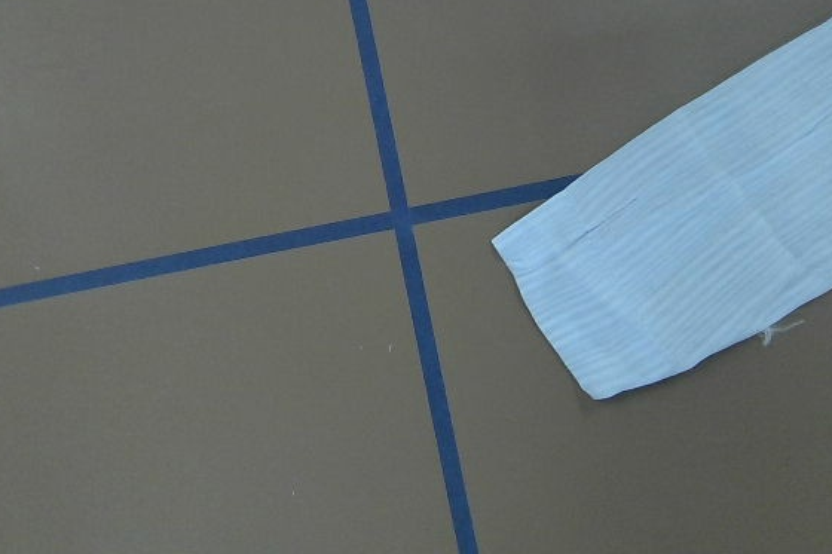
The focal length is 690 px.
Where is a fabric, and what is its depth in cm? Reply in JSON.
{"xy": [697, 235], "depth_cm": 37.0}
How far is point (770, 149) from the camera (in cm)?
37.6
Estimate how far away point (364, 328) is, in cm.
37.0
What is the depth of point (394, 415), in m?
0.364
